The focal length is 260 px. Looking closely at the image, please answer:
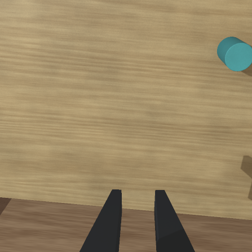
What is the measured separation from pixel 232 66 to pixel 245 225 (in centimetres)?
64.2

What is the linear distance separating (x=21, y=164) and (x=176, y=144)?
0.177 metres

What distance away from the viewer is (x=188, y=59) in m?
0.234

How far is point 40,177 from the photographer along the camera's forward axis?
0.314m

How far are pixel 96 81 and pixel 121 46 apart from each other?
0.041 meters

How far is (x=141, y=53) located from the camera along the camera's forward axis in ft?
0.775

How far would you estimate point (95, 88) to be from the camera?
256mm

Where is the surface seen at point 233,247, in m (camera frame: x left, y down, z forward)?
(-0.265, 0.300, 0.643)

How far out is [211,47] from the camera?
0.747 feet

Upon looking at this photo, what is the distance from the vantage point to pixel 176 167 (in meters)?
0.289

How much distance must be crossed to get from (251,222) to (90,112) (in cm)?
65.0

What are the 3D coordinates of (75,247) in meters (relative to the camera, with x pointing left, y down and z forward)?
(0.118, 0.285, 0.634)

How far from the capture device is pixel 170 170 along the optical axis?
29.2 cm

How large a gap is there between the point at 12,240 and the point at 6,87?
513 mm

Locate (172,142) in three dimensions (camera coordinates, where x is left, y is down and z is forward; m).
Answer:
(-0.049, 0.017, 0.275)

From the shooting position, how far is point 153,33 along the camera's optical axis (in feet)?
0.746

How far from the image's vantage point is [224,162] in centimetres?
28.0
